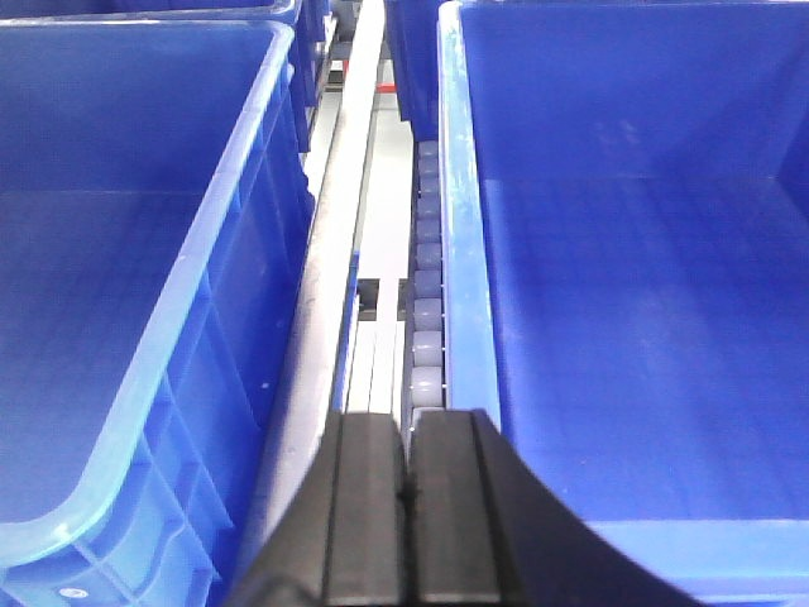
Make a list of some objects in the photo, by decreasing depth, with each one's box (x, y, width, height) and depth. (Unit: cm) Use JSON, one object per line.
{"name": "blue plastic bin", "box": [439, 3, 370, 604], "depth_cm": 60.2}
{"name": "blue plastic bin", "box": [386, 0, 59, 142], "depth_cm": 60.2}
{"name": "blue plastic bin", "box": [0, 21, 312, 586], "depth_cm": 58.3}

